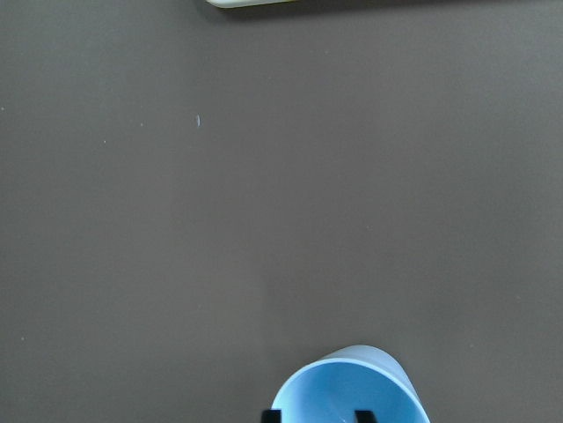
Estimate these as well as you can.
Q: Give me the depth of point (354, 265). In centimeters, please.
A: 27.3 centimeters
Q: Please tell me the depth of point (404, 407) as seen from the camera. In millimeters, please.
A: 243 millimeters
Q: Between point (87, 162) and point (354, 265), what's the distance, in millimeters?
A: 239 millimeters
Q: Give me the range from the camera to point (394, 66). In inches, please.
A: 11.0 inches
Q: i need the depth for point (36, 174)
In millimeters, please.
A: 361 millimeters
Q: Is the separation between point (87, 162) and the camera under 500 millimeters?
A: yes
